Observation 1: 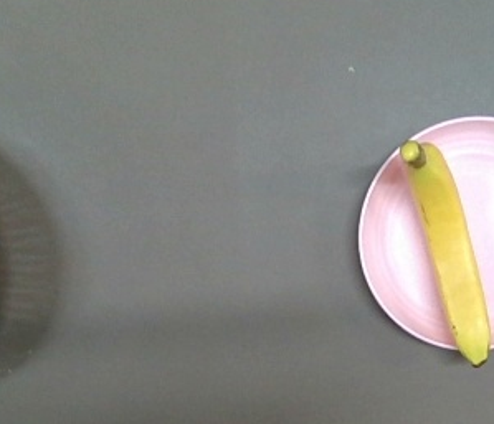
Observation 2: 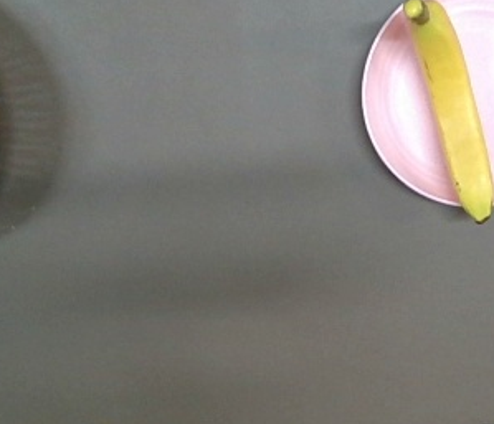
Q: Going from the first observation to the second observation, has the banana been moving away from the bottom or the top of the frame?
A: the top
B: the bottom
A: B
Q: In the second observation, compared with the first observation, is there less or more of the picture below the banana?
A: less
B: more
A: B
